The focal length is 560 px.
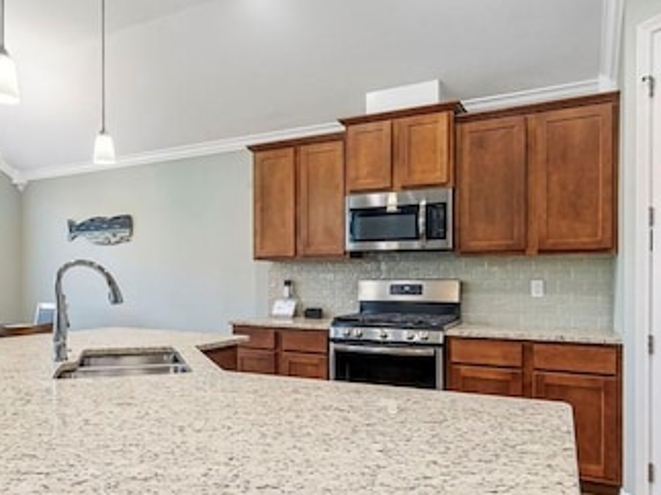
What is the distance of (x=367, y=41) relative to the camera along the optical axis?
3.83 meters

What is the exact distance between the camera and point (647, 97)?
3.03 m

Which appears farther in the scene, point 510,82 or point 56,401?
point 510,82

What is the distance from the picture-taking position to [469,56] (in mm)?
3809

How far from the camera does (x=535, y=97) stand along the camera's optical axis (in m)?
4.03

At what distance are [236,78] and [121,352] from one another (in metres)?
2.66

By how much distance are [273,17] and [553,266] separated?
2505 millimetres

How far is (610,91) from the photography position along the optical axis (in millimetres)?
3577

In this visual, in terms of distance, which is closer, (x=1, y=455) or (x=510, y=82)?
(x=1, y=455)

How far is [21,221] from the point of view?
249 inches

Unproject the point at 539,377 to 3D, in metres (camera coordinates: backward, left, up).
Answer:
(-3.35, -1.19, -0.76)

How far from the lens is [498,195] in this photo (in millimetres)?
3721

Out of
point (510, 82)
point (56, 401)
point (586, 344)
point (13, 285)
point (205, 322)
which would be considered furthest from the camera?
point (13, 285)

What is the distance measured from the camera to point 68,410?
1.26 meters

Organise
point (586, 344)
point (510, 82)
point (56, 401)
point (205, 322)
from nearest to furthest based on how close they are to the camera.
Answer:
point (56, 401) → point (586, 344) → point (510, 82) → point (205, 322)

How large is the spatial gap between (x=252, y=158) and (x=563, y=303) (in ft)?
8.72

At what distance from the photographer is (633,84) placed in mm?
3141

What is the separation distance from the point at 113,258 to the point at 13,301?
1.62 metres

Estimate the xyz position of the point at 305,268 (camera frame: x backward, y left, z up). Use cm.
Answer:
(-473, 23, -19)

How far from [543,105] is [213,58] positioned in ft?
7.60

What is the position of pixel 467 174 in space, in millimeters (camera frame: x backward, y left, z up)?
(-3800, -874, 468)

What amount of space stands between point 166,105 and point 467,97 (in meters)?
2.47

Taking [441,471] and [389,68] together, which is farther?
[389,68]
